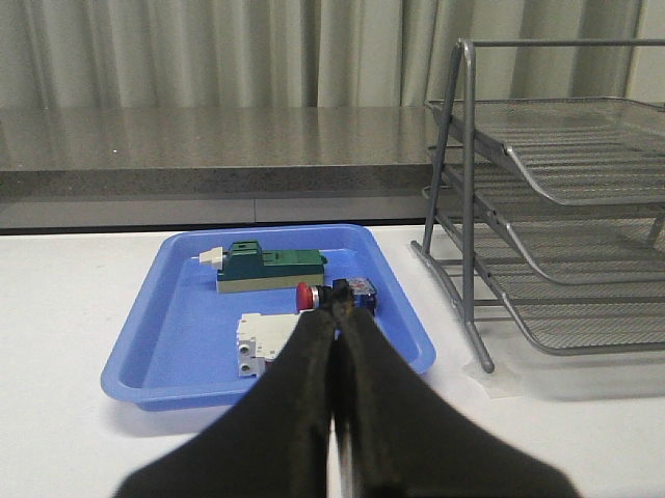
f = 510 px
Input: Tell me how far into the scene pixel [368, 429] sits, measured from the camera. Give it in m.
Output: 0.073 m
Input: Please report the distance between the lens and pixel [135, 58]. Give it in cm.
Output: 121.7 cm
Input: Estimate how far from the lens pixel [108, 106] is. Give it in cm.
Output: 126.7 cm
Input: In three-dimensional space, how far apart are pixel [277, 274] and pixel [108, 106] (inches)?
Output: 36.3 in
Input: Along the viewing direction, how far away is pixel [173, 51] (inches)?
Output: 47.5 in
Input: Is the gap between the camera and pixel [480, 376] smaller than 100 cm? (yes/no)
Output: yes
